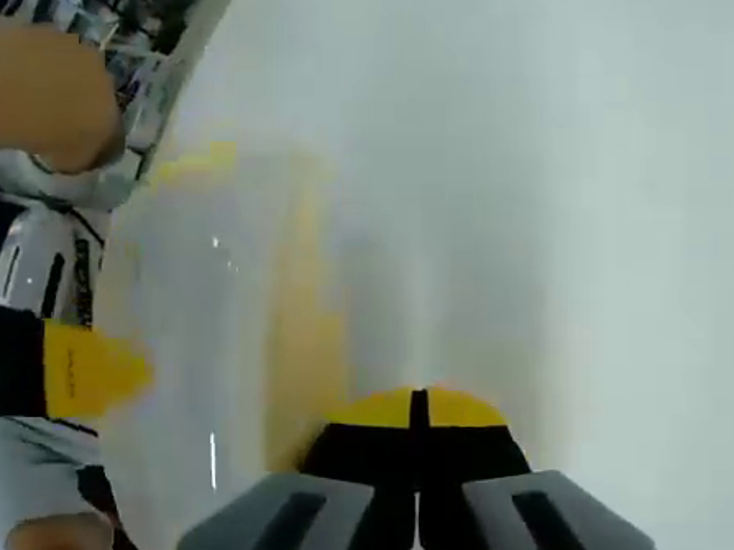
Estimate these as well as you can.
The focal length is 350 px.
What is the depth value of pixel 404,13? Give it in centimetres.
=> 16.5 centimetres.
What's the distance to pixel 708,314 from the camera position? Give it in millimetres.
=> 79 millimetres.
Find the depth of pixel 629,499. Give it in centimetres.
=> 8.1 centimetres.
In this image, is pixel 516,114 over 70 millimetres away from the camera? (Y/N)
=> Y.
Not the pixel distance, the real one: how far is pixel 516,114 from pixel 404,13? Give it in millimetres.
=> 106 millimetres.
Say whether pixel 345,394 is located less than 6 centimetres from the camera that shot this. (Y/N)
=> N.
